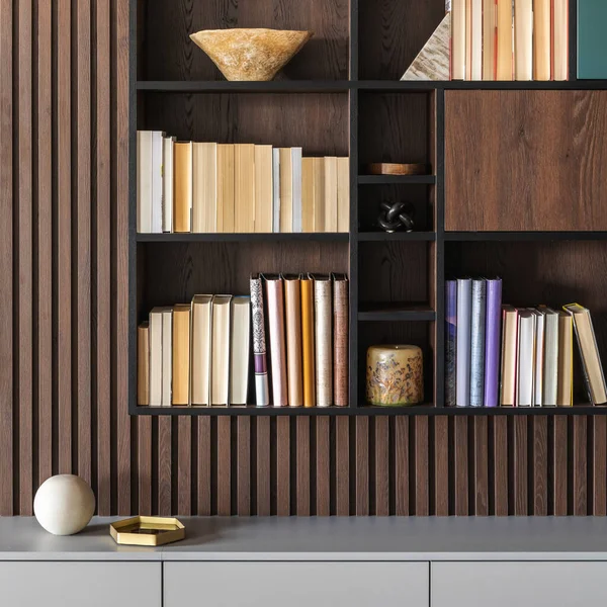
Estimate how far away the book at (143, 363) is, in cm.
224.0
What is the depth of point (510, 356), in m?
2.207
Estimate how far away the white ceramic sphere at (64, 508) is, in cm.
213.9
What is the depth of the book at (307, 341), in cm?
222.9
